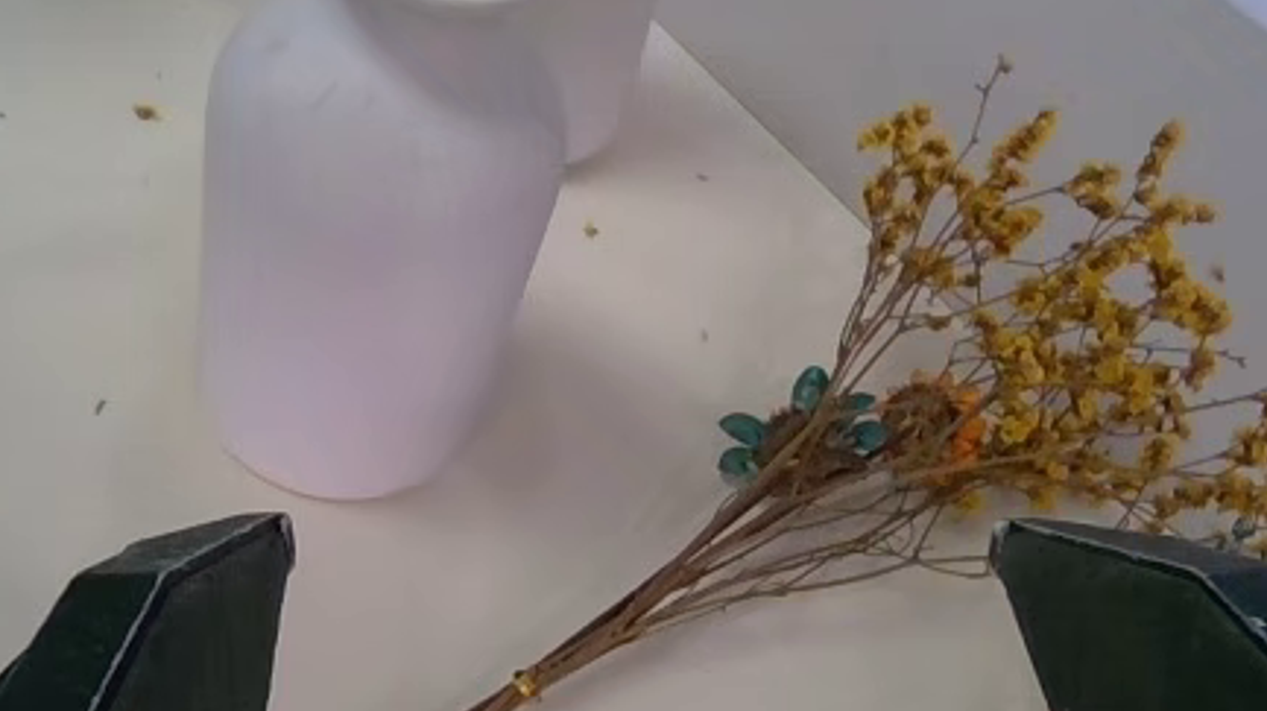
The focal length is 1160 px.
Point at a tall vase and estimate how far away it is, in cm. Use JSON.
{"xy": [384, 118], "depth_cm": 21.6}
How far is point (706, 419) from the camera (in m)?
0.35
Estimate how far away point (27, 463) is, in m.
0.28
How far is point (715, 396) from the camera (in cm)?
36.1
